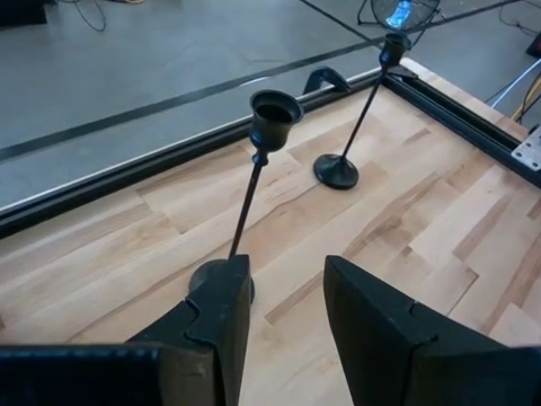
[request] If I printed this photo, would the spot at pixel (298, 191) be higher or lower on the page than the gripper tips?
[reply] higher
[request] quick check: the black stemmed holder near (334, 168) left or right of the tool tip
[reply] right
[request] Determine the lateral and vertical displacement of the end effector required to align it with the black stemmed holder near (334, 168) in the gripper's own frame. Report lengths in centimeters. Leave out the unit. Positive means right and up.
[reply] (10.3, -7.0)
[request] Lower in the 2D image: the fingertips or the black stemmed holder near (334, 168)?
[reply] the fingertips
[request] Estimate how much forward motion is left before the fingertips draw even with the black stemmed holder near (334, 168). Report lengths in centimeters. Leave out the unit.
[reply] 42.4
